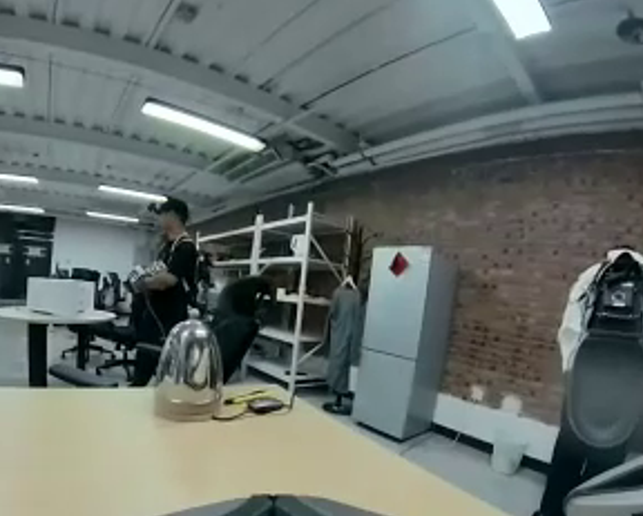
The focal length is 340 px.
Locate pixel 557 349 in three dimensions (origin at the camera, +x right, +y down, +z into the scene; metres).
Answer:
(1.769, 0.591, 2.236)

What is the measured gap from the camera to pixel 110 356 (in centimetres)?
347.3

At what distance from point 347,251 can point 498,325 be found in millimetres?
1676

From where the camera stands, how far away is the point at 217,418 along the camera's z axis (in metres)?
0.64

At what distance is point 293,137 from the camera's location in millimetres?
3859

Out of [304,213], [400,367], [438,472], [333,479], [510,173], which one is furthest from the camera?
[304,213]

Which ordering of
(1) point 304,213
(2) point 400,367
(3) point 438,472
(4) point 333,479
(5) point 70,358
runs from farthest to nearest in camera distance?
(1) point 304,213, (5) point 70,358, (2) point 400,367, (3) point 438,472, (4) point 333,479

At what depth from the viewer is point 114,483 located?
334 mm

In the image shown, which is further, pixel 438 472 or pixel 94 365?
pixel 94 365

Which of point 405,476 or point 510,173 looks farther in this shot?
point 510,173

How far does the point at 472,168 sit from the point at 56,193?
5544 millimetres

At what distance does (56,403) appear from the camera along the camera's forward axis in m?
0.54

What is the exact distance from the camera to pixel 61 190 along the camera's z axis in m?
4.40

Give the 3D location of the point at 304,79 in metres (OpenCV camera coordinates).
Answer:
(-0.109, -1.524, 2.820)

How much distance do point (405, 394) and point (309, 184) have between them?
2.87 meters

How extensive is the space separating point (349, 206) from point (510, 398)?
2.50 metres

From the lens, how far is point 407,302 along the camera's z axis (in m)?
2.51

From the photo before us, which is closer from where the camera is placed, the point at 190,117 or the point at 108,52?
the point at 108,52

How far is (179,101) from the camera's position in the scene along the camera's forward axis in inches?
122.05

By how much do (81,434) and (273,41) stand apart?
8.833 ft

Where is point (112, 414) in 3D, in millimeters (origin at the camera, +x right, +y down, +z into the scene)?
(-432, 312, 559)

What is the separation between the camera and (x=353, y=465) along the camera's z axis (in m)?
0.53

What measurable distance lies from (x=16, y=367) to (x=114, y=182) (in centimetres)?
320.5
